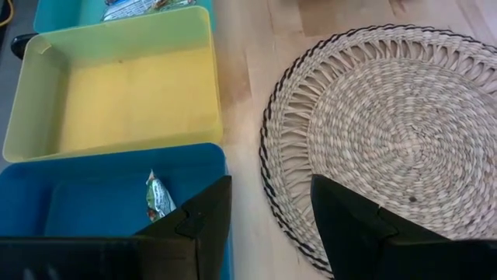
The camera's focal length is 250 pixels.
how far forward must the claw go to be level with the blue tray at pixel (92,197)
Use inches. 7
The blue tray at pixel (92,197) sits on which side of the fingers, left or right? left
